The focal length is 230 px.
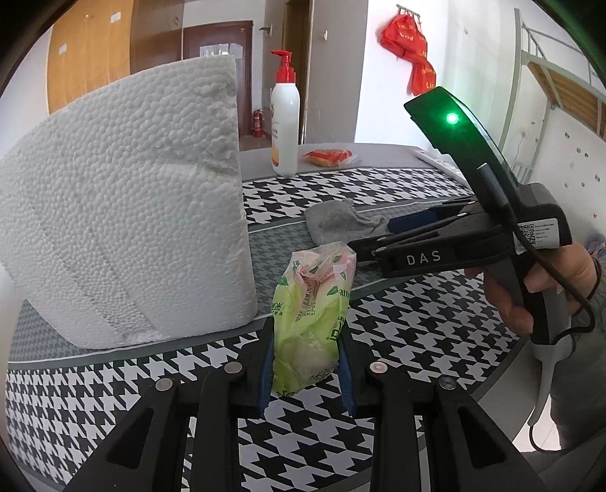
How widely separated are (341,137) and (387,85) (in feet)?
1.642

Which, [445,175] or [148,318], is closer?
[148,318]

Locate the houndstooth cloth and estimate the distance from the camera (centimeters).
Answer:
[417,322], 16.7 centimeters

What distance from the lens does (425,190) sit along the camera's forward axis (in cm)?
34.6

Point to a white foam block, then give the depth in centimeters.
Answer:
[125, 242], 9.6 centimeters

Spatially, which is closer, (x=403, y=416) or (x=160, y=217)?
(x=403, y=416)

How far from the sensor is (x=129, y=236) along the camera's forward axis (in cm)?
9.4

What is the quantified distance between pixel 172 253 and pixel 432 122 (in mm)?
166

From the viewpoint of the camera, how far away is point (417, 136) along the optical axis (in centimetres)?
139.5

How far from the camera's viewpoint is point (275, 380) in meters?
0.092

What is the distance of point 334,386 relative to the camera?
133mm

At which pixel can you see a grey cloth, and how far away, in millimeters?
[341,225], 250 millimeters

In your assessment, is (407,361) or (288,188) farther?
(288,188)

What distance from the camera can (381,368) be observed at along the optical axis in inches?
2.97

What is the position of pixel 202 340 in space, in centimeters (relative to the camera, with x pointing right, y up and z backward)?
(-7.3, -5.5, -15.0)

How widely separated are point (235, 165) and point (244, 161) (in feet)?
1.106

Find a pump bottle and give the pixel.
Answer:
(285, 129)

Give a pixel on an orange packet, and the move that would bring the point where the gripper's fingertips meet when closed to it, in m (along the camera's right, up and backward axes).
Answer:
(328, 157), offset (0.042, 0.219, -0.244)

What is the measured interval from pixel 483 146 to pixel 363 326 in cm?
14.7

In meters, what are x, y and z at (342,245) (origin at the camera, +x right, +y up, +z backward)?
(0.022, 0.010, -0.131)

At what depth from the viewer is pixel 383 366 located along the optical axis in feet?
0.250

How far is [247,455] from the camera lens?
0.317 feet
